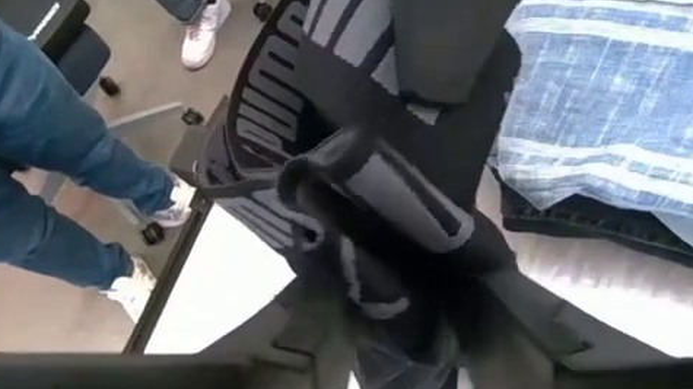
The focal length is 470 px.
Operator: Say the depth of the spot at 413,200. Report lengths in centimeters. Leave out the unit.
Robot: 8.2
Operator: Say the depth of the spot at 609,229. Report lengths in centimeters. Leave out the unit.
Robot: 31.7
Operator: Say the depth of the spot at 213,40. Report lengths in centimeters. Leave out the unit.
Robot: 167.5
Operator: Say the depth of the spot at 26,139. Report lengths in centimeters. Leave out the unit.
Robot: 83.7
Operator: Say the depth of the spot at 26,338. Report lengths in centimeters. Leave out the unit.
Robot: 141.6
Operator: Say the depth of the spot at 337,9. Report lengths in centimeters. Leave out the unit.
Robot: 8.9
